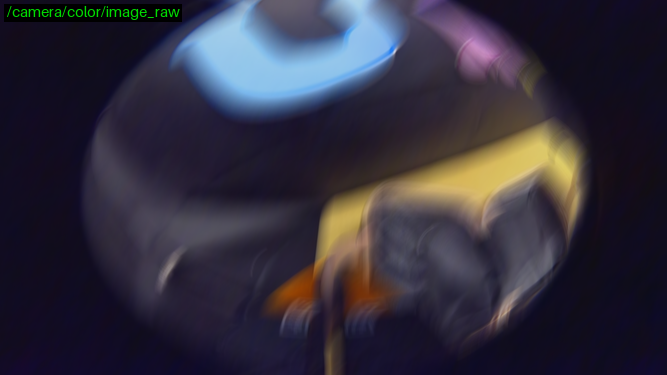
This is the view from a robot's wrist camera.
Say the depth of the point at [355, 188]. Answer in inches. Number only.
15.0
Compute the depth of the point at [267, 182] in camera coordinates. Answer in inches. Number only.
12.5
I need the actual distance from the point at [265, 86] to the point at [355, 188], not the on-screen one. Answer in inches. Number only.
11.7
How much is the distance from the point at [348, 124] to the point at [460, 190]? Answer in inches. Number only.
11.6
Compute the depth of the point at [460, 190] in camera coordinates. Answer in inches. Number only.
11.9
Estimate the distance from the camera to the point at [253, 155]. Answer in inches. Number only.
10.1
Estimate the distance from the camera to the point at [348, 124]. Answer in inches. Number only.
9.3
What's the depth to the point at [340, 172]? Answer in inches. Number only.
12.8
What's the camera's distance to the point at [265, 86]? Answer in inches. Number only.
6.4
